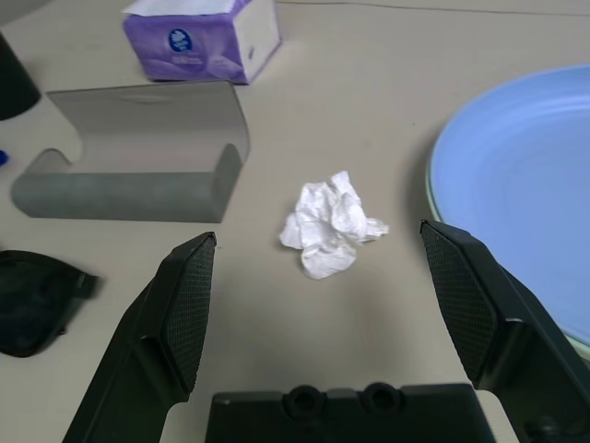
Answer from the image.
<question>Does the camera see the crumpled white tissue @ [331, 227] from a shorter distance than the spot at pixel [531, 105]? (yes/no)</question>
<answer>Yes</answer>
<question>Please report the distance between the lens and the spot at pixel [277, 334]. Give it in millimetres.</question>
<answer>Looks like 176 millimetres.</answer>
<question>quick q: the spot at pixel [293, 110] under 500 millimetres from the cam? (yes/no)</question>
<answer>Yes</answer>
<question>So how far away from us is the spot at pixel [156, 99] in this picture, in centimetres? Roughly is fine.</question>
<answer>The spot at pixel [156, 99] sits about 26 centimetres away.</answer>
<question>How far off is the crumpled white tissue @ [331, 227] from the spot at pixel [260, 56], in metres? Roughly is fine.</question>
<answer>roughly 0.25 metres</answer>
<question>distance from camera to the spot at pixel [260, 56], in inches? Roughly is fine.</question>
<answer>Depth: 14 inches.</answer>
